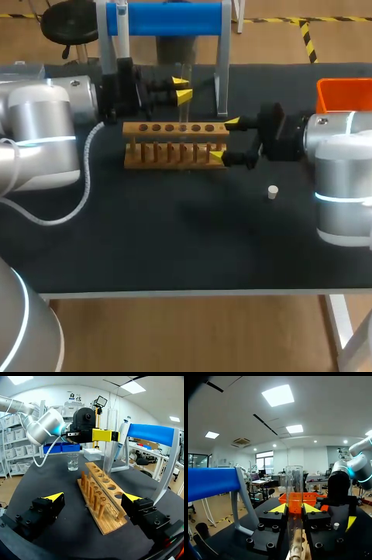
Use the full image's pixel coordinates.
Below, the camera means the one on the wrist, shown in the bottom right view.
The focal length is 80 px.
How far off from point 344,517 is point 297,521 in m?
0.40

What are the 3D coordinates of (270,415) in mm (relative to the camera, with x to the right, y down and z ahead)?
(-365, -1559, 2156)

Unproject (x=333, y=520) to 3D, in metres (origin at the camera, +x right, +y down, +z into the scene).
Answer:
(0.240, 0.250, 0.274)

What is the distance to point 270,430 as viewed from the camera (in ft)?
10.28

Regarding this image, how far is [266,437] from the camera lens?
380.2 cm

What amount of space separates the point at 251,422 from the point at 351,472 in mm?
2896

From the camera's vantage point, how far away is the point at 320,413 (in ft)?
6.10

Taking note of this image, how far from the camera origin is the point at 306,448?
505.4 cm

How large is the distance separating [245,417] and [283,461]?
12.423 ft

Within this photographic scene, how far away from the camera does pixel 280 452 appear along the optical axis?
549.0 centimetres

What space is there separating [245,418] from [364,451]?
2.82 m

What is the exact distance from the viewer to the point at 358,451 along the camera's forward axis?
435 mm

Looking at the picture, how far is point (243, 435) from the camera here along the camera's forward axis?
10.569ft

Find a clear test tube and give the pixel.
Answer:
(294, 492)

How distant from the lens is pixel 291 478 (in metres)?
0.08

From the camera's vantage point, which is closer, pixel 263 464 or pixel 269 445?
pixel 269 445
